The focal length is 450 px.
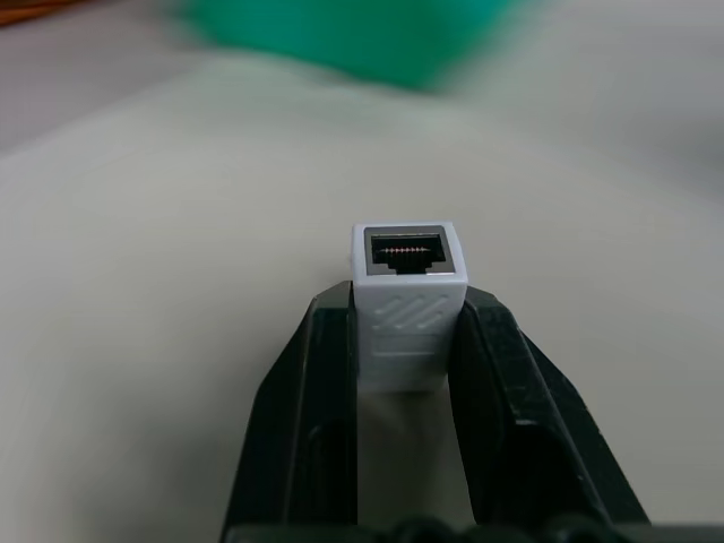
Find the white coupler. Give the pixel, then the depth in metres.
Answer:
(408, 278), 0.078 metres

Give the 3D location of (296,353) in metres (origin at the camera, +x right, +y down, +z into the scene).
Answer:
(-0.010, 0.013, 0.070)

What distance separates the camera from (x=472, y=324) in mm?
75

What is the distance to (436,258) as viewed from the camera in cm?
8.6

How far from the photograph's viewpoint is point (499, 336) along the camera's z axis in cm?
7.1

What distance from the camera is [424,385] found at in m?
0.092

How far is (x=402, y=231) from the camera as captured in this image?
0.085 m

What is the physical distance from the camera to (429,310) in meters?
0.080

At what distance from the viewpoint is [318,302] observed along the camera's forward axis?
8.1cm

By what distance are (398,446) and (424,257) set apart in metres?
0.037

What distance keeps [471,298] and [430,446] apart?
0.099ft

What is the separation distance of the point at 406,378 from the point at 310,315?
2.7cm

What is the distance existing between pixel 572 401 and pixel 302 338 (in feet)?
0.136

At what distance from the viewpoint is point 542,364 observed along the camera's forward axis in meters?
0.069

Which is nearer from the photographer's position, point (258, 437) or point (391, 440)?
point (258, 437)

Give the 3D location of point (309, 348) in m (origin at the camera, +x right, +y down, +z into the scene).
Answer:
(-0.008, 0.012, 0.069)
